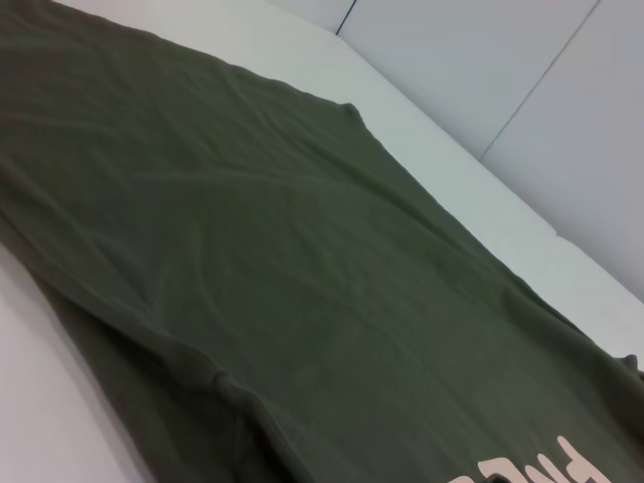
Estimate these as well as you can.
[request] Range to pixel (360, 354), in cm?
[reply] Its depth is about 33.6 cm.
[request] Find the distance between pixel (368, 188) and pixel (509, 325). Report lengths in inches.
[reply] approx 6.8 in
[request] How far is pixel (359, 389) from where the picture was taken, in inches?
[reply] Somewhere near 12.2 in.
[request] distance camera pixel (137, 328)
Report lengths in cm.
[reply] It's roughly 26.0 cm from the lens.
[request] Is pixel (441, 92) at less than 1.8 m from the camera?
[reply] yep
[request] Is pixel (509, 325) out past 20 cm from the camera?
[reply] yep
